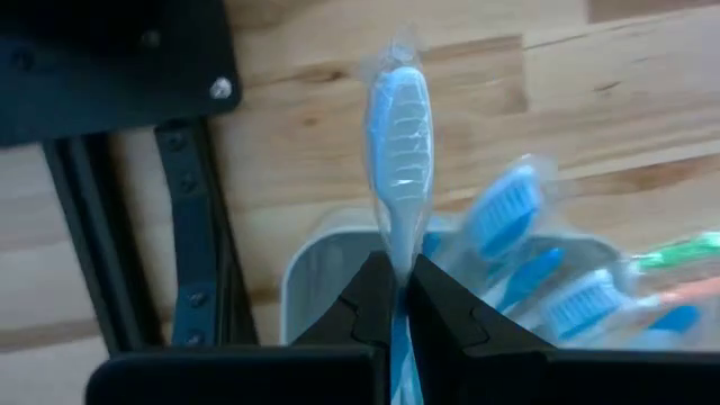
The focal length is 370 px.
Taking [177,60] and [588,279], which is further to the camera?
[177,60]

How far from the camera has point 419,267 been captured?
8.9 cm

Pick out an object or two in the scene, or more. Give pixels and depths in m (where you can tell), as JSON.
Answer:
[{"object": "bin", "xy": [336, 243]}, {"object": "blue toothbrush", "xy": [396, 133], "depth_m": 0.096}]

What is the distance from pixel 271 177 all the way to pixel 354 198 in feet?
0.164

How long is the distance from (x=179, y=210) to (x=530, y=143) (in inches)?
7.90

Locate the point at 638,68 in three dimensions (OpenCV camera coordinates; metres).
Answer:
(0.164, -0.082, 0.214)

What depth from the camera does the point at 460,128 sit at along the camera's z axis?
0.213 meters

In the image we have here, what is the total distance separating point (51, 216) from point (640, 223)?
35.4 centimetres

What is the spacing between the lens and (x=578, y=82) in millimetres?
213

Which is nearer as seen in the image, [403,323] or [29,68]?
[403,323]

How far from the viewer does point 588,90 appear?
0.214 metres

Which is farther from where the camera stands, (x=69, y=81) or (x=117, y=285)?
(x=117, y=285)

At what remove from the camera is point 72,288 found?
8.17 inches

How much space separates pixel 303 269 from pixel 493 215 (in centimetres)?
7.2

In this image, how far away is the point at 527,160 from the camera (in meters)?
0.221

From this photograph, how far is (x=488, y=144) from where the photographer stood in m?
0.217

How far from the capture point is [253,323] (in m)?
0.227

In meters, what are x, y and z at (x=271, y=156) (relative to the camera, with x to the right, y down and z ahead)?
(-0.052, -0.028, 0.208)
